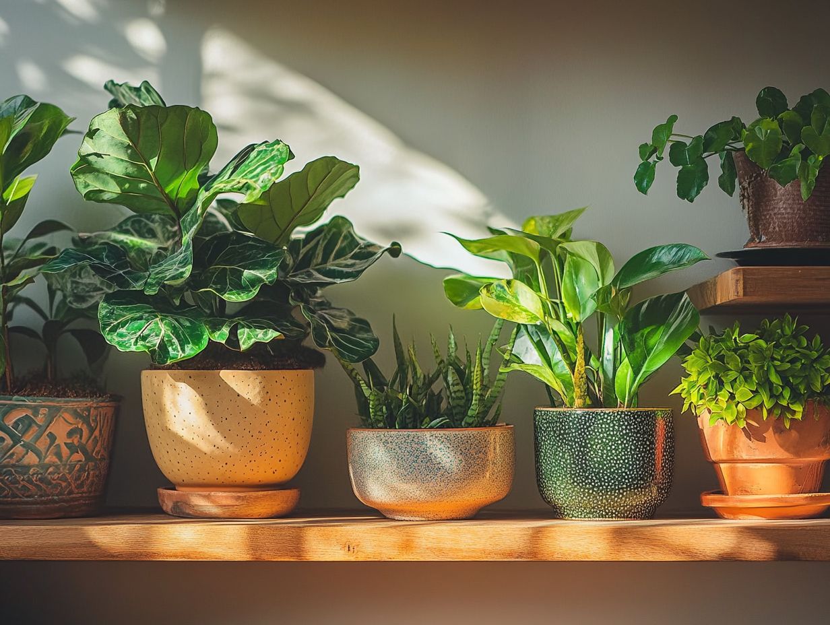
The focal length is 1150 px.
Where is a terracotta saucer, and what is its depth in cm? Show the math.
Location: (228, 503)
Edge pixels: (158, 501), (296, 503)
Apparent size = sqrt((296 - 158)^2 + (503 - 501)^2) = 138 px
True size: about 15.1 cm
Distance from the camera = focal length * true size / apparent size = 1150 * 15.1 / 138 = 125.8 cm
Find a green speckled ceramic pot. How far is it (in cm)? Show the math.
Location: (604, 461)
Edge pixels: (536, 459), (672, 463)
Apparent size = sqrt((672 - 536)^2 + (463 - 459)^2) = 136 px
True size: about 14.4 cm
Distance from the camera = focal length * true size / apparent size = 1150 * 14.4 / 136 = 121.8 cm
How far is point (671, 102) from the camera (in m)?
1.432
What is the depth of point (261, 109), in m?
1.470
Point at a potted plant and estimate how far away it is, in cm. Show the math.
Location: (217, 287)
Edge pixels: (147, 85), (261, 513)
Apparent size = sqrt((261 - 147)^2 + (513 - 85)^2) = 443 px
True size: about 48.4 cm
Distance from the camera = focal length * true size / apparent size = 1150 * 48.4 / 443 = 125.6 cm
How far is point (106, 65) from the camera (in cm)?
148.6
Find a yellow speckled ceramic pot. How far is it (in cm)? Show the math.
Location: (228, 425)
Edge pixels: (146, 424), (310, 428)
Apparent size = sqrt((310 - 146)^2 + (428 - 424)^2) = 164 px
True size: about 18.0 cm
Distance from the camera = focal length * true size / apparent size = 1150 * 18.0 / 164 = 126.2 cm
